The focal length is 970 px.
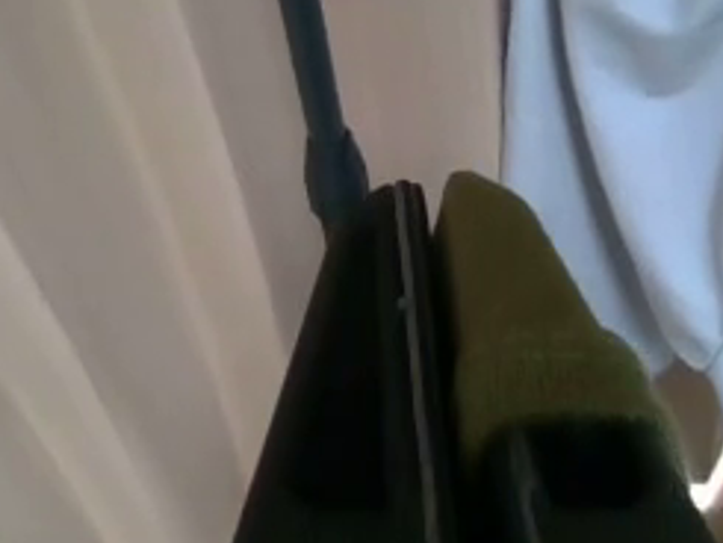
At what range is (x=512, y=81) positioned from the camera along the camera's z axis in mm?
656

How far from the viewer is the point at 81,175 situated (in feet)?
2.23

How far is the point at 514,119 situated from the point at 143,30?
261 mm

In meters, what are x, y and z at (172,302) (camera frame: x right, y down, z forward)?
(-0.156, 0.025, 0.802)

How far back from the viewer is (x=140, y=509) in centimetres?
106.9

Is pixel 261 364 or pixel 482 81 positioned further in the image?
pixel 261 364

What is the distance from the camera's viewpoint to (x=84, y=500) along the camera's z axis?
102.5 centimetres

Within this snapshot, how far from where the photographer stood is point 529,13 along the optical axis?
0.61 meters

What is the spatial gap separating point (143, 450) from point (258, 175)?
39.3 centimetres

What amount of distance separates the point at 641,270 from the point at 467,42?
19.9 centimetres

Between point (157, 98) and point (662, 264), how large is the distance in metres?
0.36

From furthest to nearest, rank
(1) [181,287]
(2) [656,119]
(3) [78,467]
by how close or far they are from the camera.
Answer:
(3) [78,467] > (1) [181,287] > (2) [656,119]

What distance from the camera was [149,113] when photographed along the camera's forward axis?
638mm

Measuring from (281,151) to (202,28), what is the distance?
0.12m

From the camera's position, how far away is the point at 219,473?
104.6cm

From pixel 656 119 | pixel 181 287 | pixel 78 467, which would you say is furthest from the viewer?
pixel 78 467

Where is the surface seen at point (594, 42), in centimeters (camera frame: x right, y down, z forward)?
(14.1, -13.9, 58.1)

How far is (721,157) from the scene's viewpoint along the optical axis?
0.60m

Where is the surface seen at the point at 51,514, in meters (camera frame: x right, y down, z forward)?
(-0.333, 0.262, 1.039)

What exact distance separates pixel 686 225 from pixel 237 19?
32.2 centimetres

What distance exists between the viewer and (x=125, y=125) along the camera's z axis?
64.9 centimetres

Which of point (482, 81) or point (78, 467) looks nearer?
point (482, 81)
